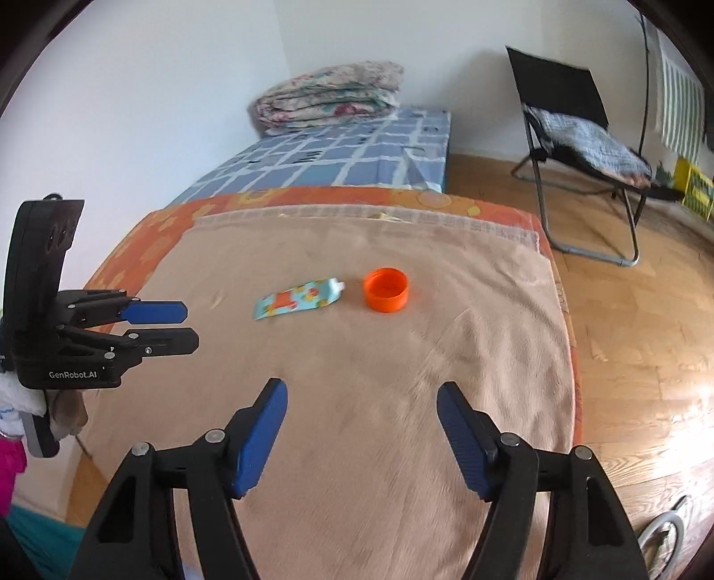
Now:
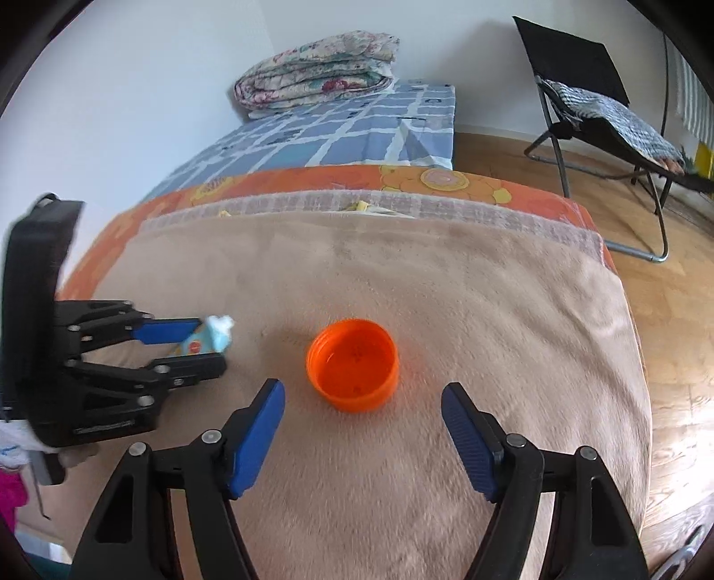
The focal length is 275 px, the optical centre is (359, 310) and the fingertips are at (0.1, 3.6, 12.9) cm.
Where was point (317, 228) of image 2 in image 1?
[356, 228]
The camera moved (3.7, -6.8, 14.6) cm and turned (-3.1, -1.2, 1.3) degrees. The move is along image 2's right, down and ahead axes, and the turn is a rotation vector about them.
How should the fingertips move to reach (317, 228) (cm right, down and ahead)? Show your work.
Same point in image 1: (356, 228)
Lens distortion: small
Corrected for the turn = (356, 228) rotated by (3.1, 1.2, -1.3) degrees = (360, 212)
Shift in x = 360 - 317 = 43 px
Pixels from centre = 360 - 359 = 1 px
Depth = (focal length * move right - pixels from centre * move ahead) / shift = (275 * 3.7 - 1 * 14.6) / 43 = (1017.5 - 14.6) / 43 = 1002.9 / 43 = 23.3 cm
Right of the camera: about -3.7 cm
Down from the camera: about -7.2 cm
From the fingertips = (right, down, depth) - fingertips = (-3.7, -7.2, 23.3) - (0.1, 3.6, 12.9) = (-3.8, -10.8, 10.4) cm
If I closed now, would that point be between the fingertips? no
